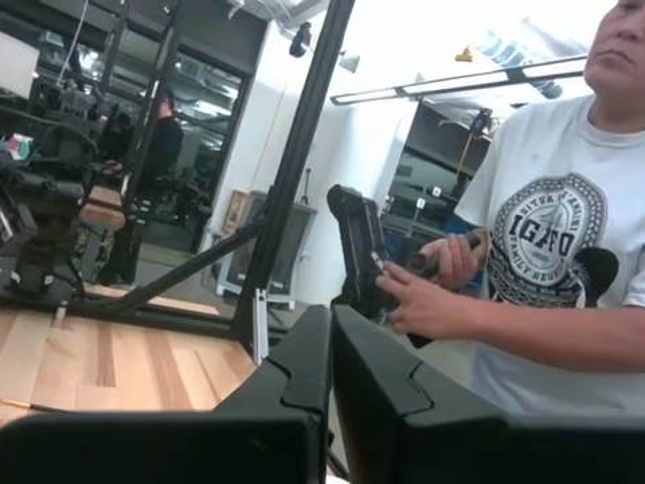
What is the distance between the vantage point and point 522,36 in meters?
3.17

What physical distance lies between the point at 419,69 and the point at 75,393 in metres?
3.87

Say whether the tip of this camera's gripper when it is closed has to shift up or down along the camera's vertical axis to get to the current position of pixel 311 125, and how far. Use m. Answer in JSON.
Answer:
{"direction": "up", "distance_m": 0.225}

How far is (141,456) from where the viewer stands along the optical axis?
0.03 m

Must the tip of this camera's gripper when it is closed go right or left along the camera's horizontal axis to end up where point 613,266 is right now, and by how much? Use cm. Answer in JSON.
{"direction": "right", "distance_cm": 39.8}

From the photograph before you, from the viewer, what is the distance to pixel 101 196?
2139mm

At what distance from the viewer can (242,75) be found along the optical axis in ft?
14.61

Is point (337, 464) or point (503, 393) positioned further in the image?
point (503, 393)

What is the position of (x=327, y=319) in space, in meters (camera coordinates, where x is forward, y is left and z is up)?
(0.095, -0.001, -0.017)

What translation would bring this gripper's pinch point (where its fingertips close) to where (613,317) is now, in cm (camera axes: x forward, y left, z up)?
(44.7, -35.8, -7.5)

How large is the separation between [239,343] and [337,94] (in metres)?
3.72

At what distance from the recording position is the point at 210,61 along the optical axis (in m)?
4.39

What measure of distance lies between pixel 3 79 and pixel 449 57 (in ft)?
10.07

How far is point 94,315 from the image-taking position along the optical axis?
2.270 feet

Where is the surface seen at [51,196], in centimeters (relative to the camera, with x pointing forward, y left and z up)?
(52.9, 34.2, 5.7)

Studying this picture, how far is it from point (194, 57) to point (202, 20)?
35.3 cm

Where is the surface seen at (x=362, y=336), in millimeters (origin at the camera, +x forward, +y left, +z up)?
(86, -8, -19)

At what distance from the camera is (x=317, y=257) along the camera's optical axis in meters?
3.75

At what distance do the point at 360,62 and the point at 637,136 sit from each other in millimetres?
3756

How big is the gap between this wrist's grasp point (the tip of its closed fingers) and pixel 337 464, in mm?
465

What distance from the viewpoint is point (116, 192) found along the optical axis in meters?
2.34

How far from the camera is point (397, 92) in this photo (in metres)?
3.70

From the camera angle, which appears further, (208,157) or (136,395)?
(208,157)

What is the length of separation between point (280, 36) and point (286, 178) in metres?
4.10

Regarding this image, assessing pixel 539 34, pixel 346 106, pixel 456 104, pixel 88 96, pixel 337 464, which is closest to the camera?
pixel 337 464

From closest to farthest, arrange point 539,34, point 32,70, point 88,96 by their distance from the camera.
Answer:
point 88,96, point 32,70, point 539,34

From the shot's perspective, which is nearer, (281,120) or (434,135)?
(281,120)
